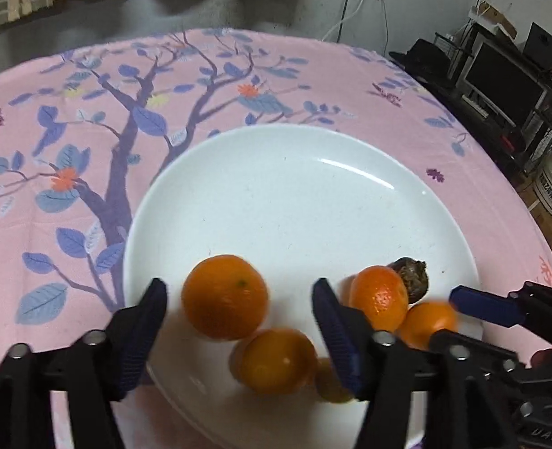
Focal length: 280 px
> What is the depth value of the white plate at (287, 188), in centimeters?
22.3 cm
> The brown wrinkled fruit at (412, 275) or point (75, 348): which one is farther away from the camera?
the brown wrinkled fruit at (412, 275)
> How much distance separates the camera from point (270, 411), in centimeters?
12.4 cm
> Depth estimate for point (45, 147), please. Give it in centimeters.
19.3 cm
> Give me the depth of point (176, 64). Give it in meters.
0.320 m
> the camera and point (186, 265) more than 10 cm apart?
yes
